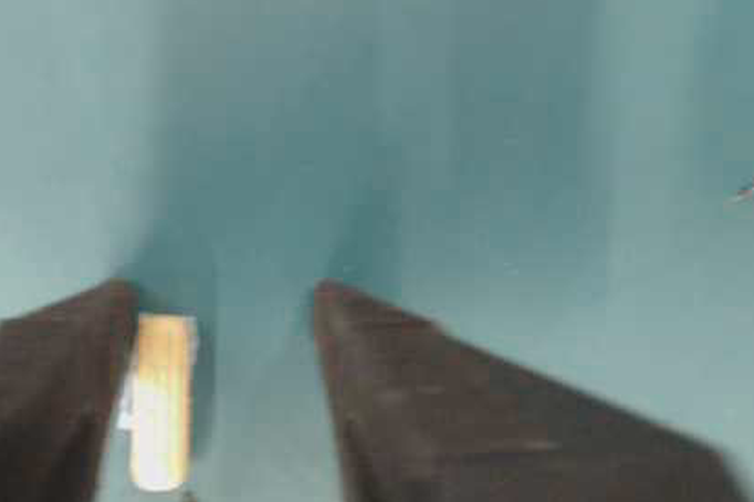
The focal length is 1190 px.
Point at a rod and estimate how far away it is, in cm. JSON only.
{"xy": [161, 400], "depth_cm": 15.3}
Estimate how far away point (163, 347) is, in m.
0.15
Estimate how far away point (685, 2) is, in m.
0.15
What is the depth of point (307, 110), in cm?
15.2
